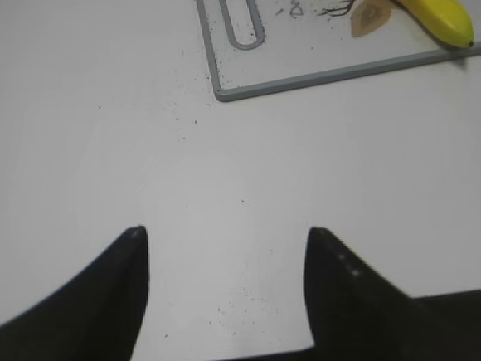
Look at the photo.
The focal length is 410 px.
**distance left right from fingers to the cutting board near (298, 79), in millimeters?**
It comes to 79 mm to the right.

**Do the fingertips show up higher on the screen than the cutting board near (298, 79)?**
No.

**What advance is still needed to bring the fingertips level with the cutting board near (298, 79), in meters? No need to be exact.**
The cutting board near (298, 79) is 0.32 m ahead.

